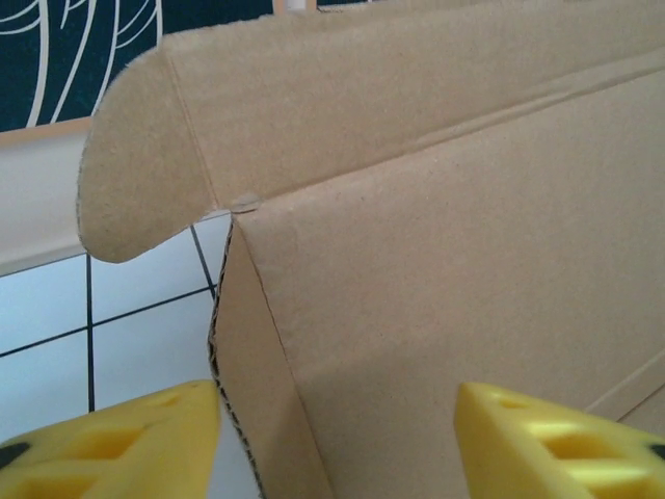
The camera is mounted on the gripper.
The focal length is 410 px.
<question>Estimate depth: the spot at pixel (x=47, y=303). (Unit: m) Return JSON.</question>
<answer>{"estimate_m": 0.350}</answer>
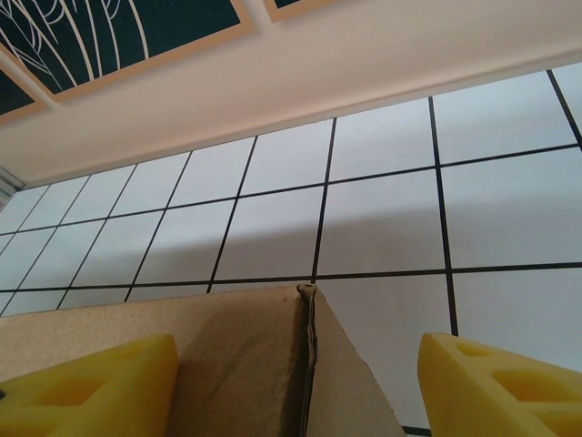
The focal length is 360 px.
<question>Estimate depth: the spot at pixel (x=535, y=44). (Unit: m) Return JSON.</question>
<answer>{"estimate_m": 0.334}</answer>
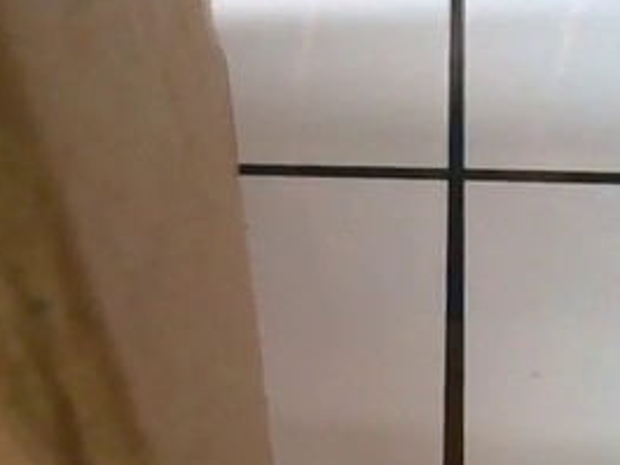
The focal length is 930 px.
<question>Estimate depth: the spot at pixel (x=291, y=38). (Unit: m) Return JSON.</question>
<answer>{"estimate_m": 0.262}</answer>
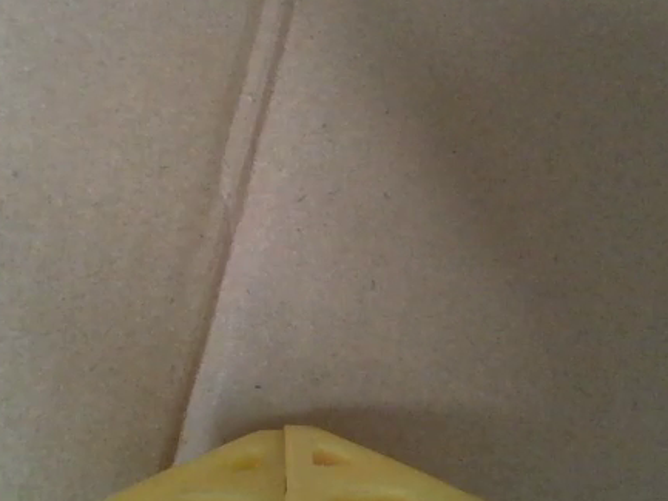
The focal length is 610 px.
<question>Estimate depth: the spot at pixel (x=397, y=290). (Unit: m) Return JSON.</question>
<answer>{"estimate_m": 0.102}</answer>
